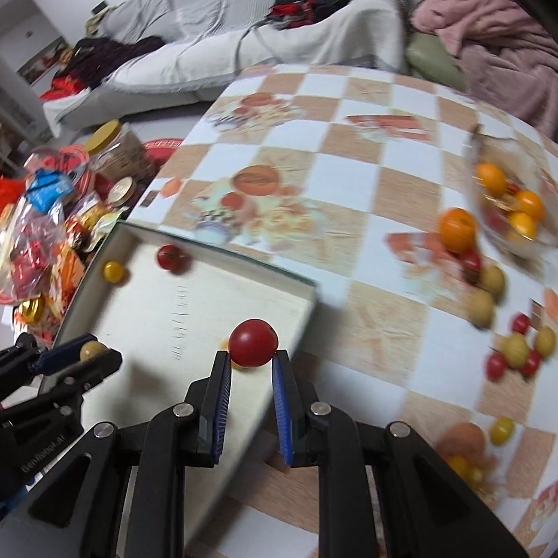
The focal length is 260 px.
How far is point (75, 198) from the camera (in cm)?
56.1
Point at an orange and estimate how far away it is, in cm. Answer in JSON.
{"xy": [457, 223], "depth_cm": 14.8}
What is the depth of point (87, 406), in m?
0.211
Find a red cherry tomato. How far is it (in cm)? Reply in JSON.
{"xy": [252, 344], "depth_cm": 11.5}
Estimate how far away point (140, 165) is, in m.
0.552
